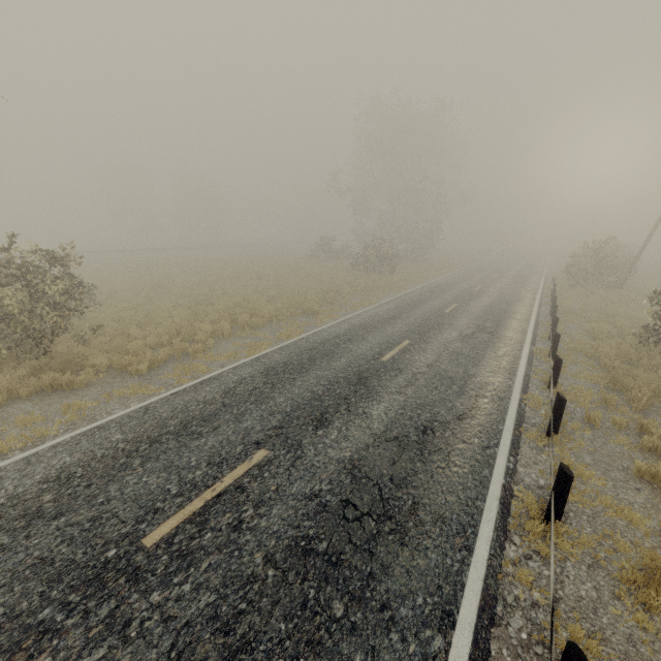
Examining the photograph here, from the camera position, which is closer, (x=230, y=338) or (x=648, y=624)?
(x=648, y=624)

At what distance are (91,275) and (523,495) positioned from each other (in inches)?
1123

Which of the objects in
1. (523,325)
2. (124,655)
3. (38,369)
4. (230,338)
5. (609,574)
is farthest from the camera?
(523,325)

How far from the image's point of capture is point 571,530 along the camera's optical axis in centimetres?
483

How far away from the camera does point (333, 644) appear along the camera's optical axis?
3.31 m

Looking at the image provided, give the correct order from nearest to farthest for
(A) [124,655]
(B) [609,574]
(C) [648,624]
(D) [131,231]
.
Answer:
(A) [124,655]
(C) [648,624]
(B) [609,574]
(D) [131,231]

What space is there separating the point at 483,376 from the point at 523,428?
8.02ft

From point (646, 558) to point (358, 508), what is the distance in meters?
3.44

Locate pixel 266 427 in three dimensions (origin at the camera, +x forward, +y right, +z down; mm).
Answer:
(6711, -1290, 1961)

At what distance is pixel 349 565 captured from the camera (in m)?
4.07

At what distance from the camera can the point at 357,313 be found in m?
16.0

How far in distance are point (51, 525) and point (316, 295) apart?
609 inches

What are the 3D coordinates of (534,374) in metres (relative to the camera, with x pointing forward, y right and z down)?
(10.04, 6.20, 1.33)

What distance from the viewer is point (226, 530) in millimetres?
4445

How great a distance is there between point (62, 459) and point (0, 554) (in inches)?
74.9

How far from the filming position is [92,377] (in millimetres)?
9172

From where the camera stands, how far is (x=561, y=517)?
484cm

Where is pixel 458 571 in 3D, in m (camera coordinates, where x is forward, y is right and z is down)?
(4.09, 1.58, 2.99)

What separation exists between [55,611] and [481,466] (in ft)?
20.1

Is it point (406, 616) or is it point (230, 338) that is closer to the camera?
point (406, 616)

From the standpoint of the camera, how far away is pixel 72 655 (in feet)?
10.3

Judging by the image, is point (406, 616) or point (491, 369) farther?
point (491, 369)

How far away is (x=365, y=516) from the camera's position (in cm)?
475
